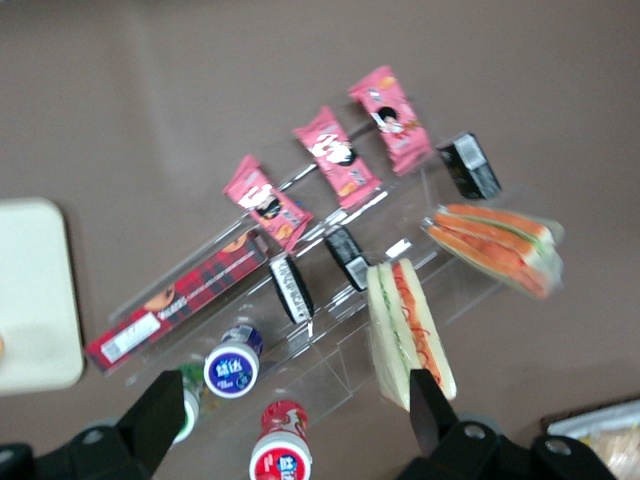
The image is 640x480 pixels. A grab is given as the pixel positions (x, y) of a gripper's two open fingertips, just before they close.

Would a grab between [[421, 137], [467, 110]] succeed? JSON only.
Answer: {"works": false, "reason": "misses"}

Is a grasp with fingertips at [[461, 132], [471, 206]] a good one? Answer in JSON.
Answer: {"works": false, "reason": "blocked"}

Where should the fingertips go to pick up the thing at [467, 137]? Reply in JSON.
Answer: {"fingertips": [[441, 178], [489, 156]]}

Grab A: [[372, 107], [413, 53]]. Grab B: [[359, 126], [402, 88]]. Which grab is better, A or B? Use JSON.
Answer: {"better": "B", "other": "finger_hits_object"}

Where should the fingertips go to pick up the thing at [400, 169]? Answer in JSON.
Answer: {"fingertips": [[372, 154], [420, 115]]}

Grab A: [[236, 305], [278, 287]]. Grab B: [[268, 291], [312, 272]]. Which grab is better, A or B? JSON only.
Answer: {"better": "B", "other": "finger_hits_object"}

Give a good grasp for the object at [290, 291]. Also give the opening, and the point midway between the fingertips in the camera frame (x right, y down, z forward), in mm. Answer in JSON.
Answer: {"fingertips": [[270, 293], [311, 275]], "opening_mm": 53, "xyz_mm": [-39, 51, 449]}

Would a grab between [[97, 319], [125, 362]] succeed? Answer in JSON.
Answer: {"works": false, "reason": "off_balance"}

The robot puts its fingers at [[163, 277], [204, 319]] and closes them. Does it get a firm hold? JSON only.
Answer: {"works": true}

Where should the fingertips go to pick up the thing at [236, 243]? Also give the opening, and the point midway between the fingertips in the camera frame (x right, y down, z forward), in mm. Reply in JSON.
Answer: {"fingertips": [[167, 277], [199, 318]], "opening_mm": 64, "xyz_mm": [-174, 72, 476]}

